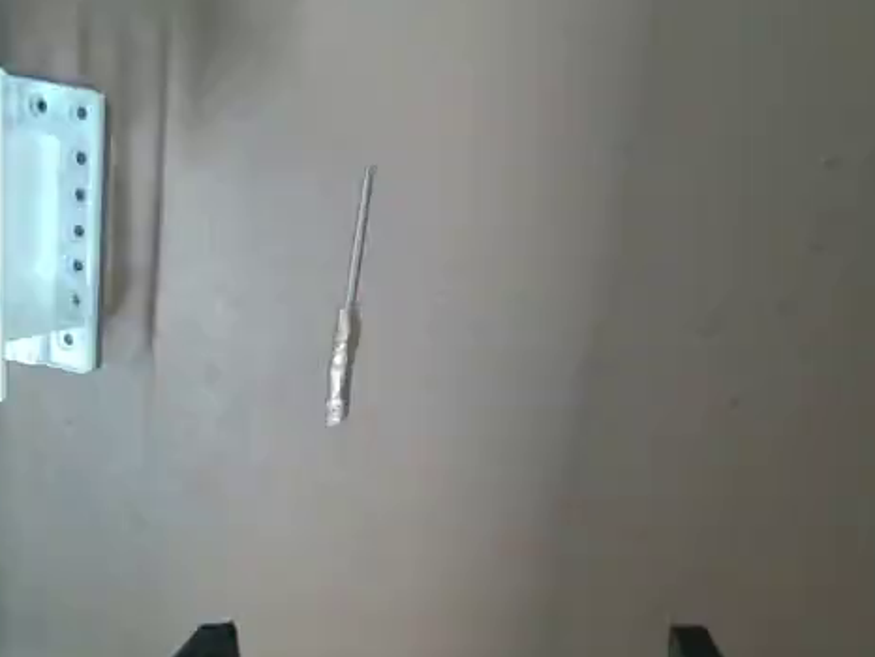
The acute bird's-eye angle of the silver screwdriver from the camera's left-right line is 81°.
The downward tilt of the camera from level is 73°.
